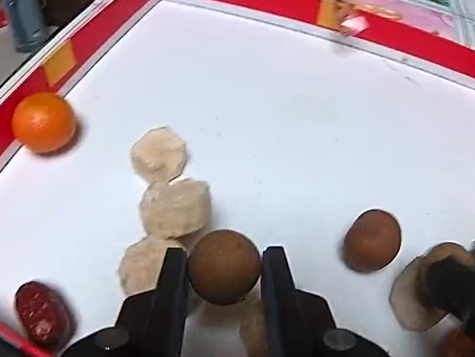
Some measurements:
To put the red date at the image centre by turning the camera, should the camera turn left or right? left
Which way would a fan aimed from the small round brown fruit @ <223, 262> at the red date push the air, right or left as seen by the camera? left
